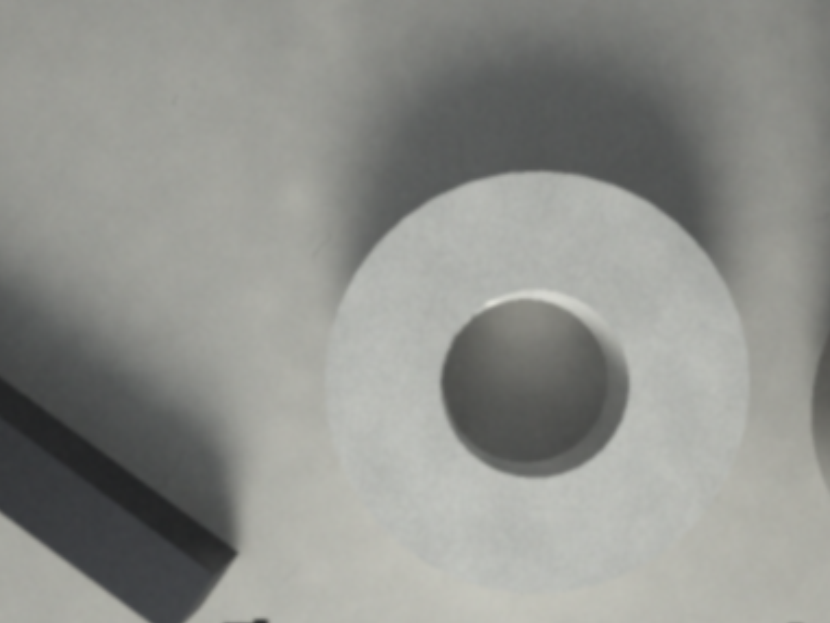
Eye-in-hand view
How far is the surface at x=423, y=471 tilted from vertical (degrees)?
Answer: 90
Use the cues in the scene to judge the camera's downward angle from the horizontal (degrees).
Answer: 85
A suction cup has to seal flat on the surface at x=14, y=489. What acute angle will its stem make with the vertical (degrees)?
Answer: 0
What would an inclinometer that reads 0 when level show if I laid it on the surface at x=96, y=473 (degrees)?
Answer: 89
